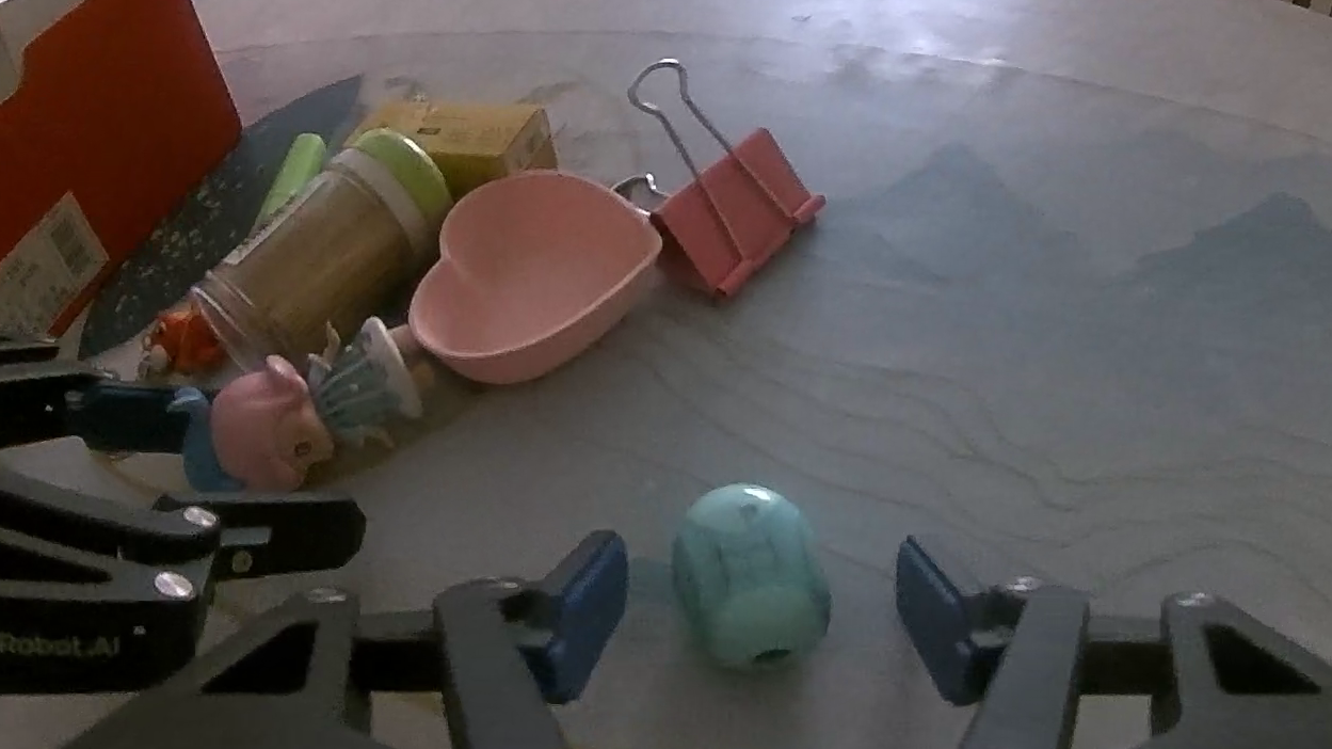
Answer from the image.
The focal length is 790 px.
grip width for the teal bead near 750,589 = 3 centimetres.
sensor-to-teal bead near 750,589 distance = 14 centimetres.
